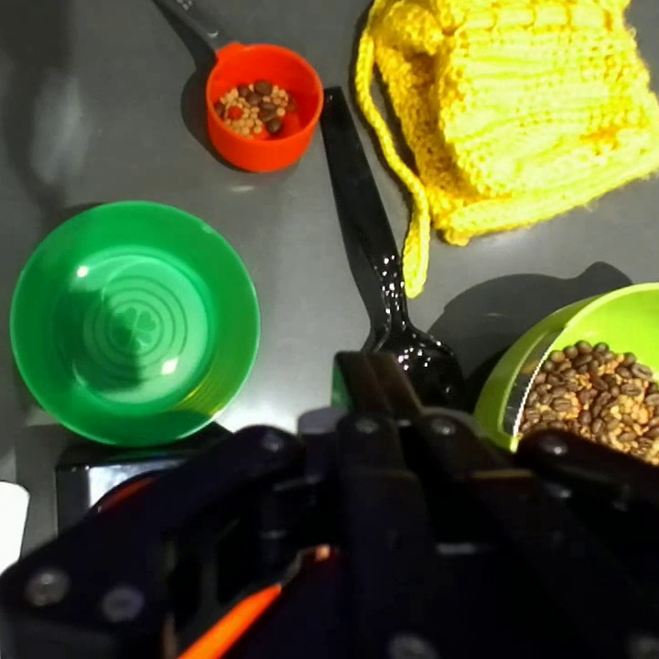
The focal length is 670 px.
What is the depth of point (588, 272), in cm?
44.0
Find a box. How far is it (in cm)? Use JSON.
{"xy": [74, 490], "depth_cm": 28.9}
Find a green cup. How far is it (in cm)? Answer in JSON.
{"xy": [135, 320], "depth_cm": 36.8}
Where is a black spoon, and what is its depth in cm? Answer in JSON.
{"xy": [361, 202], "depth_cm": 39.4}
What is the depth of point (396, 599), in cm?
7.6
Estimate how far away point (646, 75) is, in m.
0.407
